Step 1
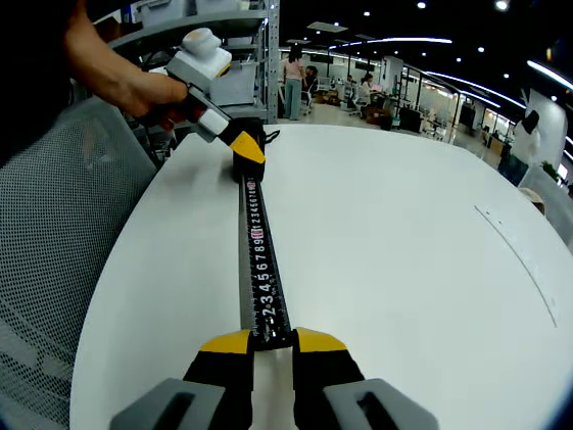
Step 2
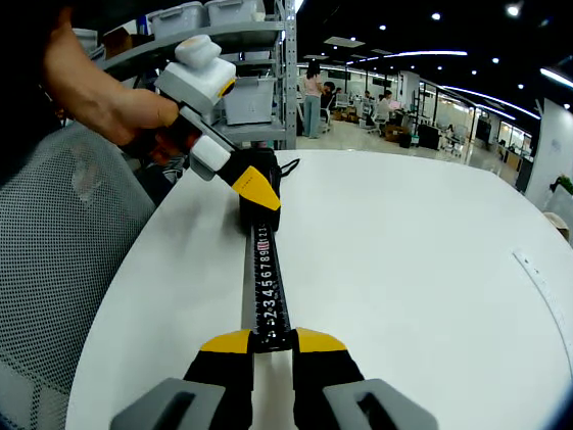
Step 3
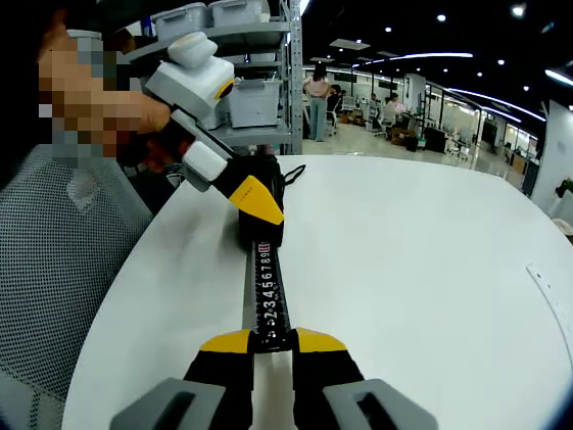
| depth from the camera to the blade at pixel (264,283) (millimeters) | 147 |
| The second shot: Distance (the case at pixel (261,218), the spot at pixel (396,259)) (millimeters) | 154 |
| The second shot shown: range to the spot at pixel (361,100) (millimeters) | 4998 |
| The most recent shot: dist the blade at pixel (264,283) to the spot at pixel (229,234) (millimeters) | 122 |
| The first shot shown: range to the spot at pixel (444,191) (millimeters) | 335 |
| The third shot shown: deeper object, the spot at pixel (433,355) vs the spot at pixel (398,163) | spot at pixel (398,163) |
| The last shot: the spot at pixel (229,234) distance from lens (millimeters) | 253 |
